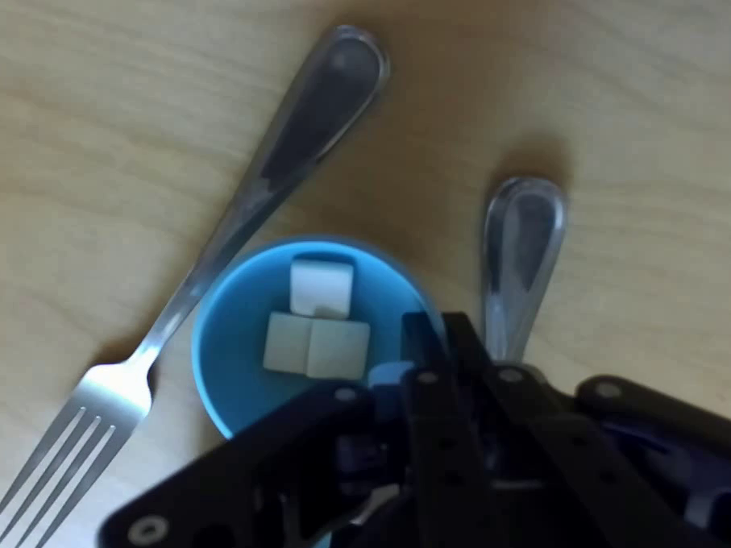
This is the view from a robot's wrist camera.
Give me the range from the camera to pixel (690, 340).
1) 9.7 cm
2) 21.1 cm
2
What's the straight distance from pixel (89, 252) over to pixel (532, 242)?
1) 14.8 cm
2) 9.9 cm
1
Camera-to-pixel (532, 242) range?
1) 19.3 cm
2) 32.1 cm
1
What depth would a depth sensor at the camera report for pixel (544, 92)?
1) 28.7 cm
2) 69.2 cm
3) 18.5 cm
4) 44.5 cm
3
the depth at pixel (399, 32)?
1) 30.9 cm
2) 10.3 cm
3) 53.4 cm
4) 17.8 cm
4
Guess how far pixel (178, 359) is from the lens.
1) 12.7 cm
2) 21.0 cm
2
Please report the distance between the lens and pixel (481, 514).
1) 3.7 cm
2) 8.0 cm
3) 1.7 cm
4) 0.8 cm
2
